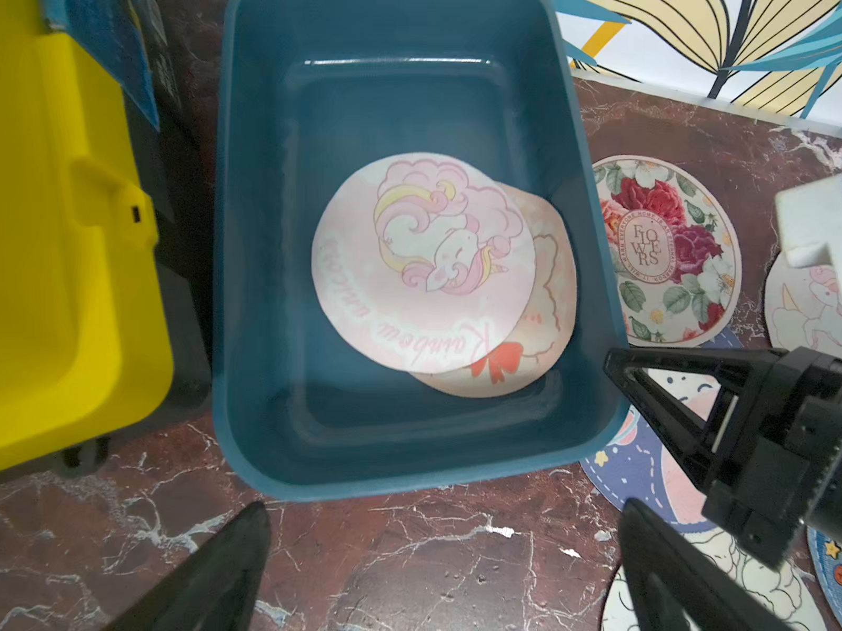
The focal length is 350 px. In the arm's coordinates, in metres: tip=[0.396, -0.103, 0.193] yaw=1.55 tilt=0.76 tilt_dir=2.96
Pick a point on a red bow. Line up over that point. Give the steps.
Red bow: pixel (505, 359)
Where the gripper would land: (407, 454)
Offset right in the picture ≈ 0.072 m
Offset up in the picture ≈ 0.064 m
Picture right, in the arm's axes = (cos(yaw), sin(yaw)) = (cos(1.55), sin(1.55)) = (0.021, 1.000)
Picture up, in the arm's axes = (-sin(yaw), cos(yaw)) = (-1.000, 0.021)
Move = offset right * picture right + offset up * picture up = 0.072 * (0.021, 1.000) + 0.064 * (-1.000, 0.021) = (-0.062, 0.073) m
New position = tip + move = (0.396, -0.103) + (-0.062, 0.073) = (0.334, -0.030) m
Length of the move = sqrt((-0.062)^2 + 0.073^2) = 0.096 m
Lined up to begin with (within 0.02 m)? 0.096 >= 0.02, so no
